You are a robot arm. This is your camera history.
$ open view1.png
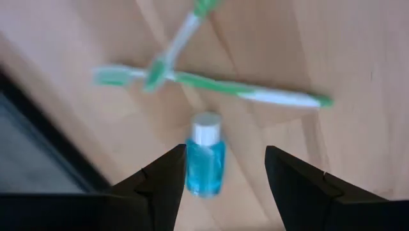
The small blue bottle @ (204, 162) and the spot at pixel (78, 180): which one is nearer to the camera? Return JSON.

{"estimate": "small blue bottle @ (204, 162)"}

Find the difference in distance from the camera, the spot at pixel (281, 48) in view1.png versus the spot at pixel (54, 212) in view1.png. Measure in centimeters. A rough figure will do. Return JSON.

{"estimate_cm": 10}

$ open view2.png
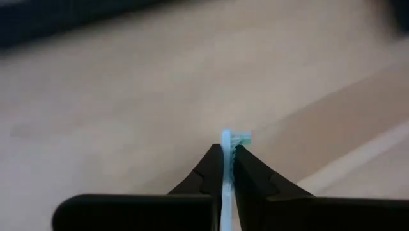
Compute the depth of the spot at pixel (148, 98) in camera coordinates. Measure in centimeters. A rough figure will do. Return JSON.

{"estimate_cm": 12}

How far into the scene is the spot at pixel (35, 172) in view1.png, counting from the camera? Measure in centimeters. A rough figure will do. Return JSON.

{"estimate_cm": 22}

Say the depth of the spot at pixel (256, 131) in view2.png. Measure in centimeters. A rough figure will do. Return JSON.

{"estimate_cm": 14}

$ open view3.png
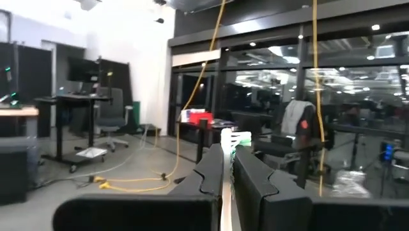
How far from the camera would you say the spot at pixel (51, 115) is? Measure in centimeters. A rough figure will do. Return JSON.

{"estimate_cm": 349}

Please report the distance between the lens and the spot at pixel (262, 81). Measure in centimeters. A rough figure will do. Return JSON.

{"estimate_cm": 360}

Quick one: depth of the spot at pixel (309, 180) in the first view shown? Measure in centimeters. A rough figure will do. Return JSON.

{"estimate_cm": 7}

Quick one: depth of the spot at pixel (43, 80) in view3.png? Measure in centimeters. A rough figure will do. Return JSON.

{"estimate_cm": 383}

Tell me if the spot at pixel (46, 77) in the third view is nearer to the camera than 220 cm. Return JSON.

{"estimate": false}

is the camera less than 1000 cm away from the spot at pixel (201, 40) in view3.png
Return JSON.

{"estimate": true}

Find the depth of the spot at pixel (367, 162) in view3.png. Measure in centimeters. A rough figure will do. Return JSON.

{"estimate_cm": 275}

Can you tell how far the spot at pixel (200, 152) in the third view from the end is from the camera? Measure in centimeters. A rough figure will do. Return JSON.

{"estimate_cm": 16}

